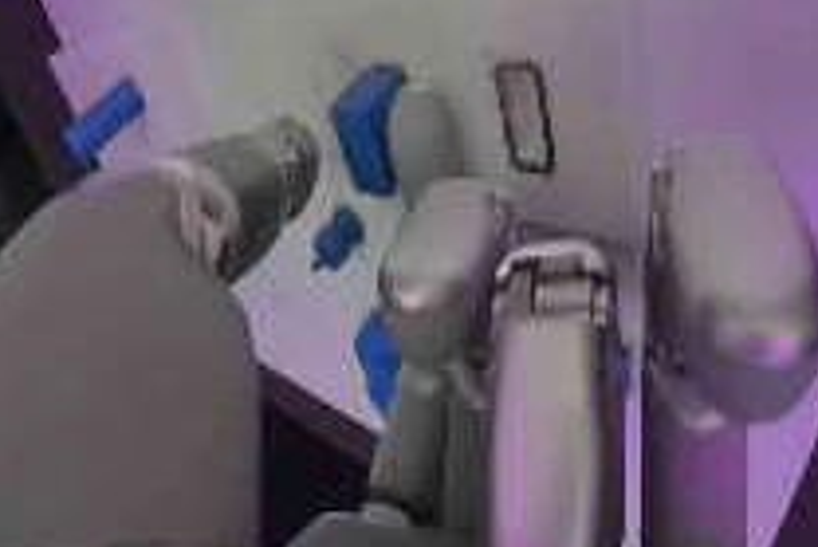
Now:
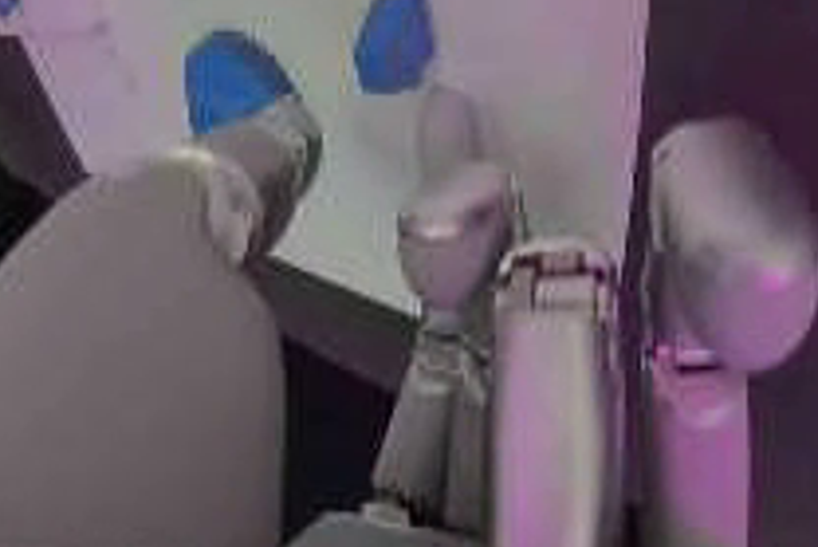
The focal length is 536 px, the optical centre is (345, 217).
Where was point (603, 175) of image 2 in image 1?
[761, 488]
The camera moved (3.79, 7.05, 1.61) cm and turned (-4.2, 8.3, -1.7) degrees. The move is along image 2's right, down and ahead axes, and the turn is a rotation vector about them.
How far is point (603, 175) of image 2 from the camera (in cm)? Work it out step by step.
Match in image 1: (761, 488)
Lens distortion: too large to triangulate
Depth ~ 13.6 cm
